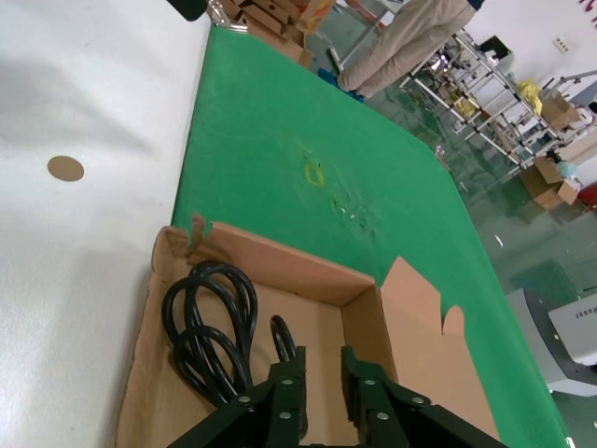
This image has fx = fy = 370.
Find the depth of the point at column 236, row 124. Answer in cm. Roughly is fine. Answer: Looks like 46 centimetres.
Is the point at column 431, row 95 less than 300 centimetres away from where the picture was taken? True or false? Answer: False.
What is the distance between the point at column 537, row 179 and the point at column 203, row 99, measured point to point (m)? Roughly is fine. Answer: approx 5.40 metres
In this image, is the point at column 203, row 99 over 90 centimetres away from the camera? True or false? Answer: False.
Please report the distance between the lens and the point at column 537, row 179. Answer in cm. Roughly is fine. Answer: Roughly 476 centimetres from the viewpoint.
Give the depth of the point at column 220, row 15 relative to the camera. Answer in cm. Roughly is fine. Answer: It's about 60 centimetres away.
